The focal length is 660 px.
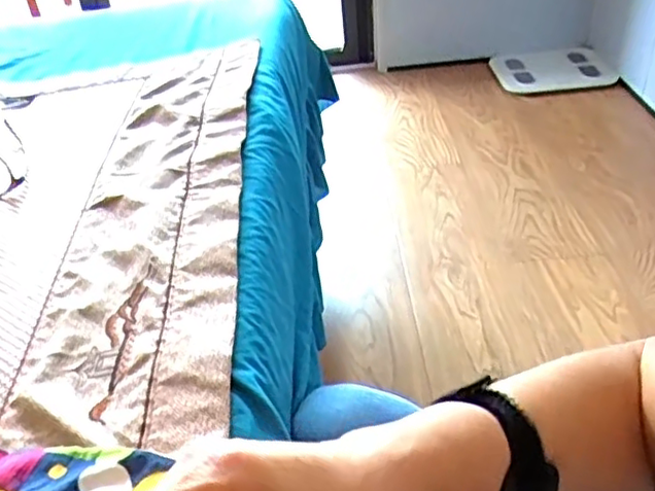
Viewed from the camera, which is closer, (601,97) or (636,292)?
(636,292)

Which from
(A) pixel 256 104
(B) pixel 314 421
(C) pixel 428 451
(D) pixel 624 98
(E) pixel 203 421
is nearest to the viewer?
(C) pixel 428 451

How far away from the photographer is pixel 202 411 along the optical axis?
379 mm

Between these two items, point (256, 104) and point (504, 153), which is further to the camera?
point (504, 153)

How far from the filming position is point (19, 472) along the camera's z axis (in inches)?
13.11

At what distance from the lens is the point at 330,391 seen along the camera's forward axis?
48.9cm

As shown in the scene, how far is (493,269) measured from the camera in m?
1.419

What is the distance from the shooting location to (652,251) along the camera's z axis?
4.772 feet

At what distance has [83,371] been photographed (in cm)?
42.1

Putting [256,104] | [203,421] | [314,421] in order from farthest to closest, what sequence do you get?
[256,104]
[314,421]
[203,421]

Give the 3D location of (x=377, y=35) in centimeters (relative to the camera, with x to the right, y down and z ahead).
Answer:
(16.7, -70.5, 221.7)

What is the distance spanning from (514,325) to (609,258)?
322 mm

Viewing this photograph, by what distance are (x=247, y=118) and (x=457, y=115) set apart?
1366mm

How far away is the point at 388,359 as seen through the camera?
1207 mm

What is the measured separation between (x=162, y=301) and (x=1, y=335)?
123 mm

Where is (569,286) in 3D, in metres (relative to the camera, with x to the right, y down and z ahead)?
(0.486, 0.083, 1.351)

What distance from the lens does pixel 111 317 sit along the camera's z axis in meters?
0.463

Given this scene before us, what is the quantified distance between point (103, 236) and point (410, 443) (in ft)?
1.207

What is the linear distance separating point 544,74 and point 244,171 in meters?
1.901

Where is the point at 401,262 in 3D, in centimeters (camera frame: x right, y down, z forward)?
(15.2, 3.6, 137.5)

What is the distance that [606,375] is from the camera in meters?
0.353

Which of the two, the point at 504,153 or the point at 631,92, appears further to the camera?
the point at 631,92

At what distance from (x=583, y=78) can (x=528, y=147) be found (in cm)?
62.3
